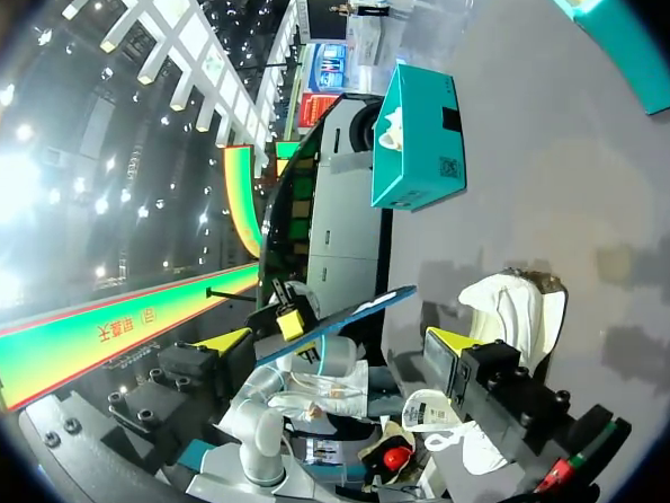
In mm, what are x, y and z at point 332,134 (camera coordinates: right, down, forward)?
(-30, -1431, 2690)

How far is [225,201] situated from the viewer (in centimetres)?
609.4

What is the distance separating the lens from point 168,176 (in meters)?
4.389

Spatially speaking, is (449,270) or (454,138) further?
(449,270)

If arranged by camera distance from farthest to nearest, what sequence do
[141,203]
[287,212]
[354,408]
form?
[141,203]
[287,212]
[354,408]

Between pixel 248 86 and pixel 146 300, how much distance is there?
22.131 ft

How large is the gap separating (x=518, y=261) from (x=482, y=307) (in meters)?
0.138

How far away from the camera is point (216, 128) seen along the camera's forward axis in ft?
18.462

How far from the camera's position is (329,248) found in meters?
2.727

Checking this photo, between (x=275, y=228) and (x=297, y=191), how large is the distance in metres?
0.522

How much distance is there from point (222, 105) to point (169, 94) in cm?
191.9

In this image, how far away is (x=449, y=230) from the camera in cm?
50.0

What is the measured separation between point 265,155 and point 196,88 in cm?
290.3

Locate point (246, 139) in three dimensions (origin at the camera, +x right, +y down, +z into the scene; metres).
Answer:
(-2.733, -3.419, 6.378)

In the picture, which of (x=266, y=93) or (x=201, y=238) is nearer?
(x=201, y=238)

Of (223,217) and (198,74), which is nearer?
(198,74)

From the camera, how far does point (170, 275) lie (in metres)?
4.763

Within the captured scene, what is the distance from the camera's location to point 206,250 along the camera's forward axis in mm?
5905

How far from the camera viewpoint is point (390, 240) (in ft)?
8.994

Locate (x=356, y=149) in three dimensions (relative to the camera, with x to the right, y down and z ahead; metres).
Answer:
(0.255, -1.219, 2.669)

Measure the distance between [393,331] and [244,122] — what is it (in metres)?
7.523

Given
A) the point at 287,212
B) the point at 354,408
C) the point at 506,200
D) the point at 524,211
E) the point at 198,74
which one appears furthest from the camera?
the point at 198,74

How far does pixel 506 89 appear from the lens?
24.4cm
